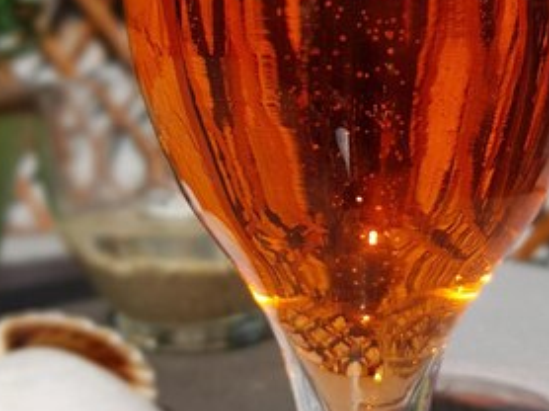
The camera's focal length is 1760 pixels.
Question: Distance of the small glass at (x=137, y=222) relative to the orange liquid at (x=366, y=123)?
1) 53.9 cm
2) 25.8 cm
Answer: 2)

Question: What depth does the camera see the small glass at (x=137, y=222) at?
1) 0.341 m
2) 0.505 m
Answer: 2)

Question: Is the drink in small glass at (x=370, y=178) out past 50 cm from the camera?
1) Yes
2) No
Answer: 2)

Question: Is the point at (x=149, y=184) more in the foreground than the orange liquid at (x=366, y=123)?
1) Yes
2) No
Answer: 2)

